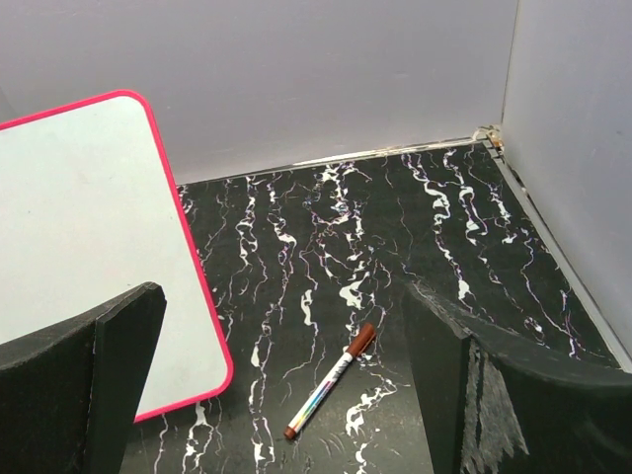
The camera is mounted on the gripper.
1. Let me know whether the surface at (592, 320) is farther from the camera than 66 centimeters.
No
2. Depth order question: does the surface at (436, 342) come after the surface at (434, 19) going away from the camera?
No
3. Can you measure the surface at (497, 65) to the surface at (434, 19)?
12.8 centimeters
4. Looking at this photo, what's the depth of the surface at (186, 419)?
41.4 centimeters
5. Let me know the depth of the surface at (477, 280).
49.0 centimeters
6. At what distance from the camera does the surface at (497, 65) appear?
66.2 centimeters
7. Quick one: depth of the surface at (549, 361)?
7.7 centimeters
